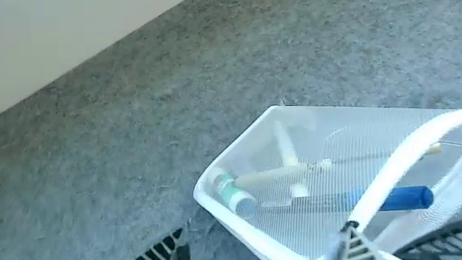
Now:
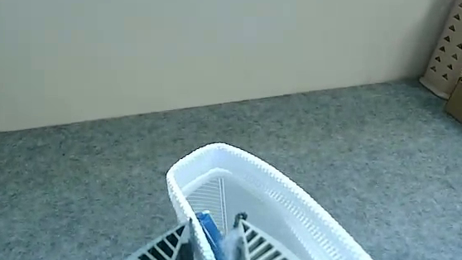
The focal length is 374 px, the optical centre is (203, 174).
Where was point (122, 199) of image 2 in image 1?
[135, 139]
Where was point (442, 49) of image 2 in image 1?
out of view
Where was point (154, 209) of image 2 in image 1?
[166, 137]
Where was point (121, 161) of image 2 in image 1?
[120, 104]
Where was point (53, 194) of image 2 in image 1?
[72, 156]
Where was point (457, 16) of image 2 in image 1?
out of view
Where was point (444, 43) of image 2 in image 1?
out of view
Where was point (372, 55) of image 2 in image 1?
out of view
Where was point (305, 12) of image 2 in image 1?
out of view
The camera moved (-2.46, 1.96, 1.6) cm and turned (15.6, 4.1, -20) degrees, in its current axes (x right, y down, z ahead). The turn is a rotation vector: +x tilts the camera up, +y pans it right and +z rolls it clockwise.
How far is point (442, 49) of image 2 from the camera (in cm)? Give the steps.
Same point in image 1: out of view, so can't triangulate
Depth by eye ≈ 62.2 cm
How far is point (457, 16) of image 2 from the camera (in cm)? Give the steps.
Same point in image 1: out of view, so can't triangulate
Depth by eye ≈ 58.1 cm
